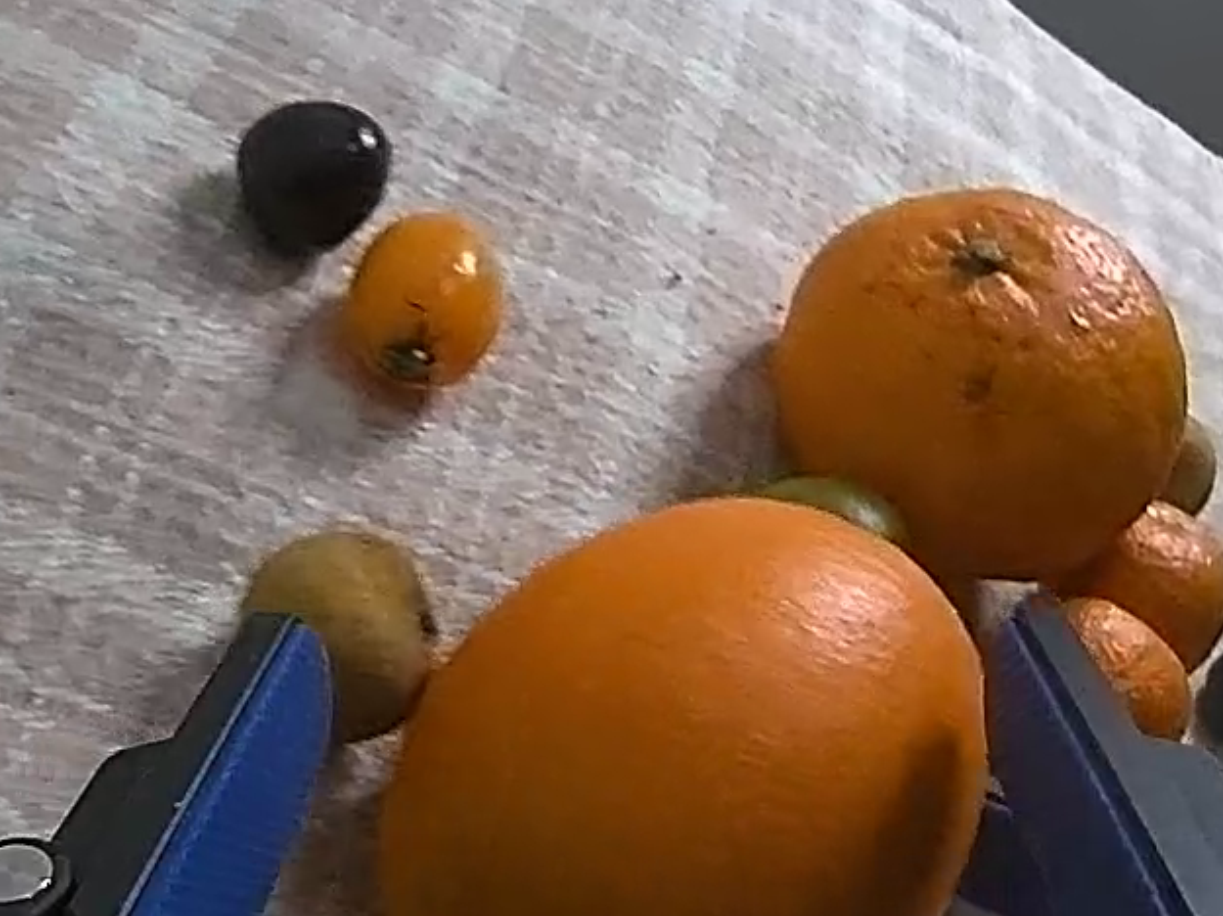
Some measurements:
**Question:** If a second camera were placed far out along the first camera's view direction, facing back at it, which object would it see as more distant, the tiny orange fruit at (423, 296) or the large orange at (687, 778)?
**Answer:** the large orange

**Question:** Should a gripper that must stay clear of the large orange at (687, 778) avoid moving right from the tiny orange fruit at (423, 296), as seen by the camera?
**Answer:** yes

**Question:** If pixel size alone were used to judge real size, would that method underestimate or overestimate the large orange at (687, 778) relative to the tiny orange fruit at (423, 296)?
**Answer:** overestimate

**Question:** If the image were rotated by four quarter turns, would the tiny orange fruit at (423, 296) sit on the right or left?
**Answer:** left

